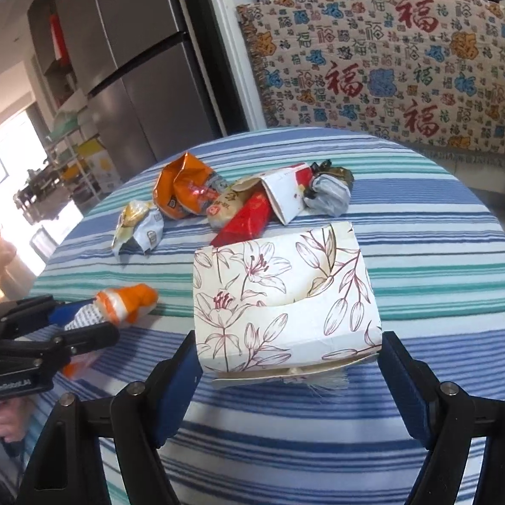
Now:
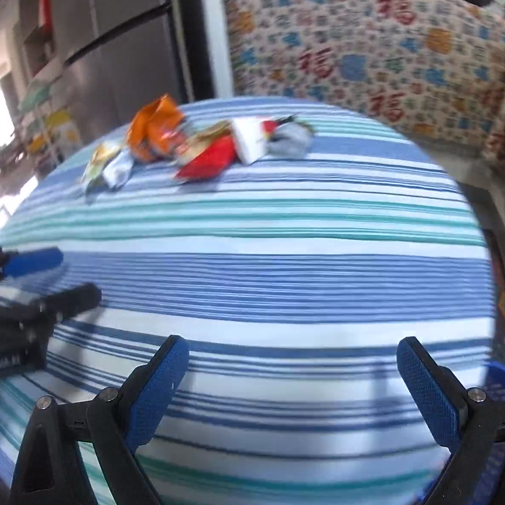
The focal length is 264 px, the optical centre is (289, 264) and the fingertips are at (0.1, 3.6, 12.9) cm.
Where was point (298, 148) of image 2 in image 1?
[336, 204]
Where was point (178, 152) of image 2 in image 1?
[210, 212]
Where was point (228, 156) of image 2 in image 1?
[263, 219]
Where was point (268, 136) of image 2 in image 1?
[305, 190]
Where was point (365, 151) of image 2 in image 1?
[408, 197]
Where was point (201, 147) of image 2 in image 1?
[234, 207]
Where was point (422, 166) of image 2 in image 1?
[469, 209]
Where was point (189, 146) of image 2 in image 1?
[221, 205]
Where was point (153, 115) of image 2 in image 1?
[178, 175]
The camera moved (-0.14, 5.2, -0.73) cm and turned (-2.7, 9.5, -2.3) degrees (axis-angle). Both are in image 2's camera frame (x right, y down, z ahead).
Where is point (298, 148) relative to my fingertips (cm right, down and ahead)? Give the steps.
Same point in image 1: (336, 204)
Lens distortion: too large to triangulate
Depth ~ 25.3 cm
Right of the camera ~ 0.8 cm
Down from the camera ~ -11.9 cm
From the fingertips = (right, down, depth) - fingertips = (0.8, -11.9, 25.3) - (0.1, 3.6, 12.9) = (0.7, -15.5, 12.4) cm
Would the fingertips close on that exact spot? no
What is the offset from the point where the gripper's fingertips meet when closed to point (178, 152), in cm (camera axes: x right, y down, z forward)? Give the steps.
Same point in image 1: (210, 212)
Lens distortion: too large to triangulate
Depth ~ 24.4 cm
Right of the camera ~ -11.8 cm
Down from the camera ~ -11.9 cm
From the fingertips = (right, down, depth) - fingertips = (-11.8, -11.9, 24.4) - (0.1, 3.6, 12.9) = (-11.9, -15.5, 11.5) cm
Would the fingertips close on that exact spot? no
